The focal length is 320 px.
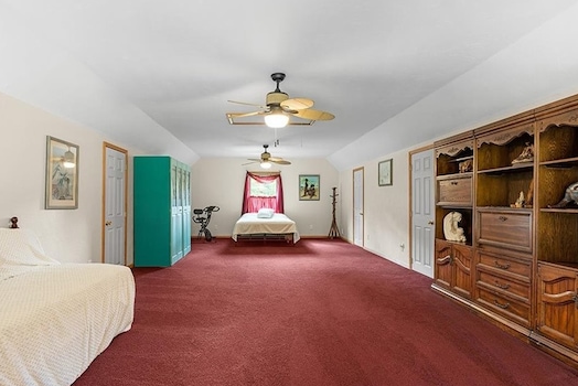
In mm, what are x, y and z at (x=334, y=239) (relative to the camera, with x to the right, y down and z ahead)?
(1333, 1405, 9747)

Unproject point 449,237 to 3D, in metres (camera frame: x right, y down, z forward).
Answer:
(1.95, 0.55, 4.13)

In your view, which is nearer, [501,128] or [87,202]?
[501,128]

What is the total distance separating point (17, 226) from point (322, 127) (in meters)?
4.63

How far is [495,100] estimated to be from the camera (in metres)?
3.57

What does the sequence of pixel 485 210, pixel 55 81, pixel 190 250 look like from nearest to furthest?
1. pixel 55 81
2. pixel 485 210
3. pixel 190 250

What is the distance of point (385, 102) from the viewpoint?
444 centimetres

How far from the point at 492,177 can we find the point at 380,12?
2328mm

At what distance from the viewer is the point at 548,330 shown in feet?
8.81

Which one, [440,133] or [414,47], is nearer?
[414,47]

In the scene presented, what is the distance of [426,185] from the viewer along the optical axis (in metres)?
5.27

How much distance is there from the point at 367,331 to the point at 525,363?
1.13 metres

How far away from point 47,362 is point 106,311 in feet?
2.19

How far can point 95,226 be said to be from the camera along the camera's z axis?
14.1 ft

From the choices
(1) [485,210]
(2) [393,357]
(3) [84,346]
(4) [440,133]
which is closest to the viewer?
(3) [84,346]

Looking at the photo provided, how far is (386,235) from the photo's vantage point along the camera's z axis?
6801 millimetres

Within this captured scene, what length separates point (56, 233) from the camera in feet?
11.4

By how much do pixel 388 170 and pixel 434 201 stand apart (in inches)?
85.8

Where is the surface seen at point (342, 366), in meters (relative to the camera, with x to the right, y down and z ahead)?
(0.38, 1.25, 2.33)

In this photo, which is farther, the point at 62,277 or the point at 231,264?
the point at 231,264

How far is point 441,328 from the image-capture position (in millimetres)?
3097

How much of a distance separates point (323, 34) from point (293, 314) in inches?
103

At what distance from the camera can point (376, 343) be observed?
8.95 ft
